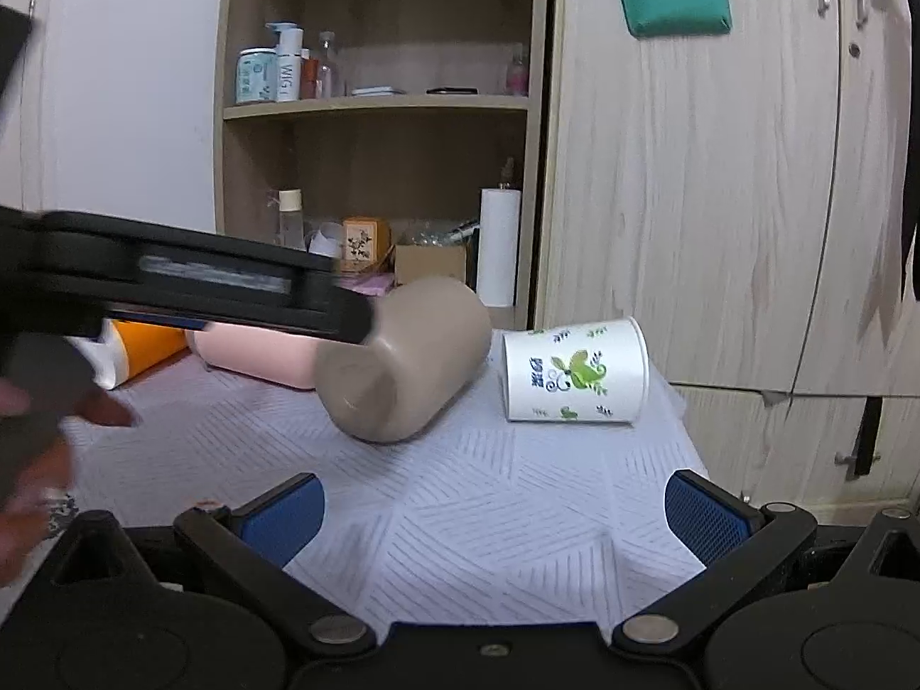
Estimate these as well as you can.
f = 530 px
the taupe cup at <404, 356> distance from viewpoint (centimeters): 27.8
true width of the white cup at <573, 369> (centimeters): 6.1
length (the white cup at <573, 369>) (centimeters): 8.7
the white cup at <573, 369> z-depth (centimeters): 31.0
